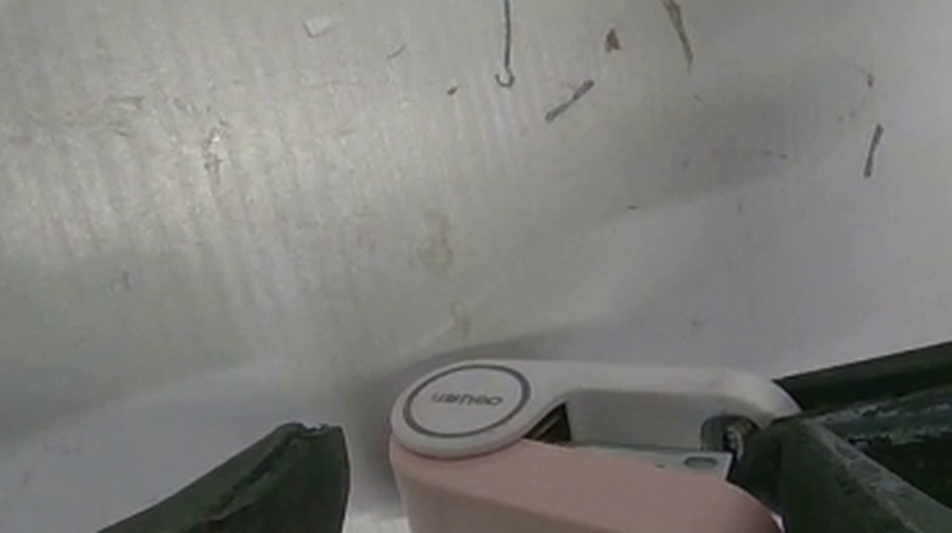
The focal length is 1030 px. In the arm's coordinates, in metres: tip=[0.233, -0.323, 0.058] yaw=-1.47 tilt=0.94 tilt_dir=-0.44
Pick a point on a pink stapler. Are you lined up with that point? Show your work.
Pink stapler: at (568, 492)
Going straight down, the gripper lands at: (520, 430)
Error right in the image ≈ -0.001 m
Error up in the image ≈ -0.006 m
Image right, in the arm's axes = (cos(yaw), sin(yaw)) = (cos(-1.47), sin(-1.47)) = (0.101, -0.995)
Image up, in the arm's axes = (-sin(yaw), cos(yaw)) = (0.995, 0.101)
Move = error right × image right + error up × image up = -0.001 × (0.101, -0.995) + (-0.006) × (0.995, 0.101) = (-0.006, 0.000) m
Target = tip + move = (0.233, -0.323) + (-0.006, 0.000) = (0.227, -0.323) m
Length of the move = √((-0.006)² + 0.000²) = 0.006 m
Lined up (within 0.02 m)? 0.006 < 0.02, so yes
